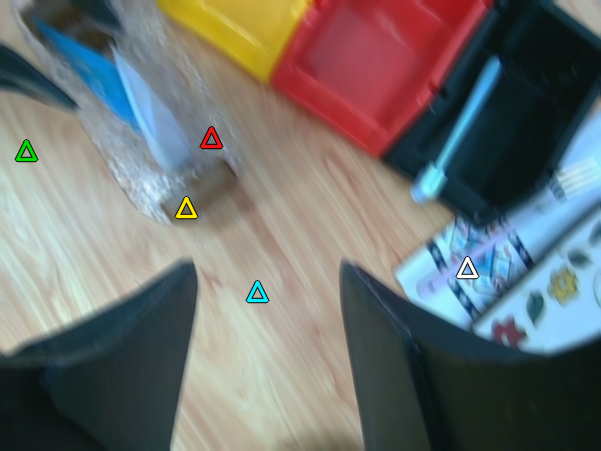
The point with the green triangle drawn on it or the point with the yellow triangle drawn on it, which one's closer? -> point with the yellow triangle drawn on it
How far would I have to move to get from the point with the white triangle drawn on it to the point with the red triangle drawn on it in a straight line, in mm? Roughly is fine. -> 274
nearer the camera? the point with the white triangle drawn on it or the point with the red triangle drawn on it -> point with the red triangle drawn on it
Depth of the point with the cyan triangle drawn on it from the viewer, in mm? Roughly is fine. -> 377
